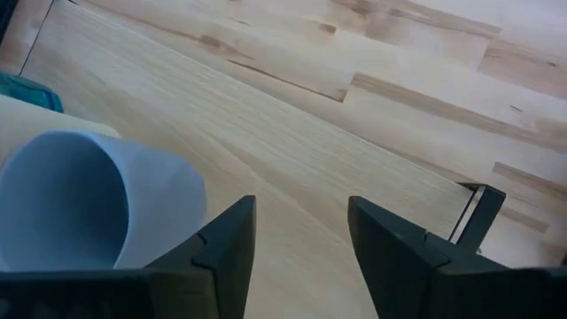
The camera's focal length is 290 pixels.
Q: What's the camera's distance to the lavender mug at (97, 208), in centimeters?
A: It's 20.3cm away.
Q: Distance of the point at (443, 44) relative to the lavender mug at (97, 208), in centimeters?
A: I'd say 38.8cm.
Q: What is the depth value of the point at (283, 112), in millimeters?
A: Roughly 225mm from the viewpoint.
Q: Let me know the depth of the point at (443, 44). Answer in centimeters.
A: 33.9cm from the camera.
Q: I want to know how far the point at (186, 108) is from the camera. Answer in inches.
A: Around 9.5in.
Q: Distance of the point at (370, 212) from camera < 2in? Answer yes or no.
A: no
